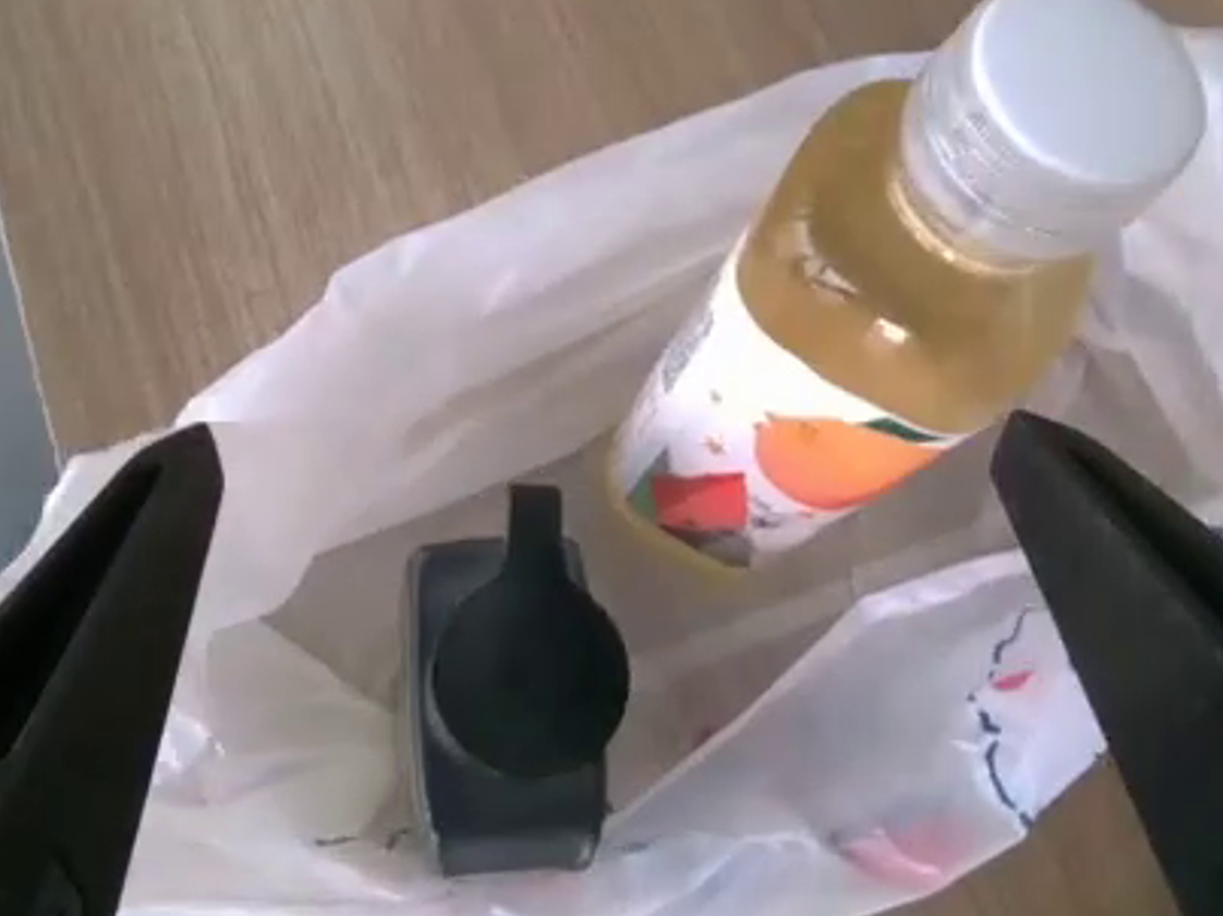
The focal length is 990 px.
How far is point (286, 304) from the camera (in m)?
0.310
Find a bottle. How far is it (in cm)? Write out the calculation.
Position in the image: (881, 326)
Edge pixels: (774, 189), (1047, 366)
Span in the image = √((1047 − 774)² + (366 − 189)²) = 325 px
Physical span ≈ 6.1 cm
Depth = focal length × physical span / span in the image = 990 × 6.1 / 325 = 18.6 cm
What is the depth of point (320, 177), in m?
0.322
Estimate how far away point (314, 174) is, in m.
0.322
